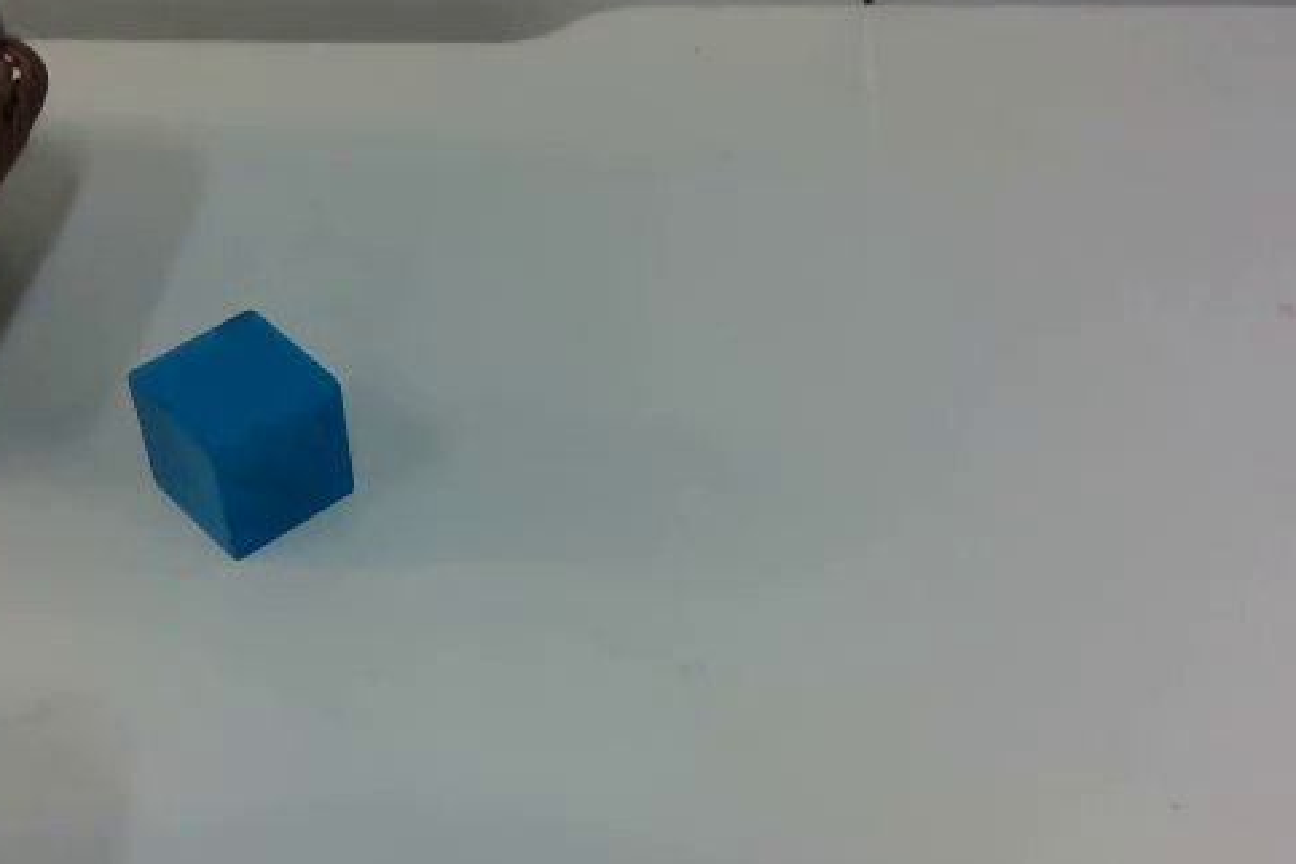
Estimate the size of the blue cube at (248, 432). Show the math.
True span ≈ 6.8 cm
Edges: (194, 339), (302, 525)
Apparent span = sqrt((302 - 194)^2 + (525 - 339)^2) = 215 px
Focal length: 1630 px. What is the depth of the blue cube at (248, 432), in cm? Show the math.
Depth = focal length * true span / apparent span = 1630 * 6.8 / 215 = 51.6 cm
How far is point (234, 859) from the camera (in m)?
0.453
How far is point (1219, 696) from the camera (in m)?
0.470
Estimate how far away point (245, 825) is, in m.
0.461
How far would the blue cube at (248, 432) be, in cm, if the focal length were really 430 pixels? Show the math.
Depth = focal length * true span / apparent span = 430 * 6.8 / 215 = 13.6 cm
